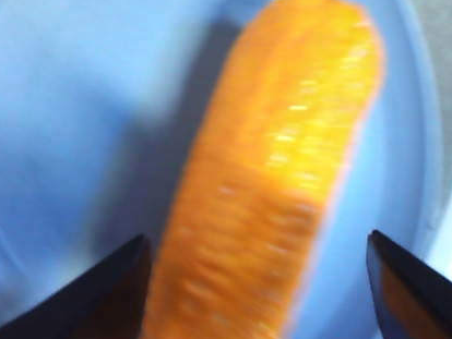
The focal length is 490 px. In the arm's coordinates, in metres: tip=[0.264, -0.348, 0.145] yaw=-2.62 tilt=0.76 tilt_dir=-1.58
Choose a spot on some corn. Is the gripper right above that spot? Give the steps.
Corn: at (269, 194)
Spot straight below the gripper: (145, 258)
Gap right in the image ≈ 0.021 m
Gap up in the image ≈ 0.019 m
Image right, in the arm's axes = (cos(yaw), sin(yaw)) = (cos(-2.62), sin(-2.62)) = (-0.867, -0.498)
Image up, in the arm's axes = (-sin(yaw), cos(yaw)) = (0.498, -0.867)
Move = gap right × image right + gap up × image up = 0.021 × (-0.867, -0.498) + 0.019 × (0.498, -0.867) = (-0.009, -0.027) m
New position = tip + move = (0.264, -0.348) + (-0.009, -0.027) = (0.255, -0.375) m
Length of the move = √((-0.009)² + (-0.027)²) = 0.028 m
Lined up (within 0.02 m)? 0.028 ≥ 0.02, so no
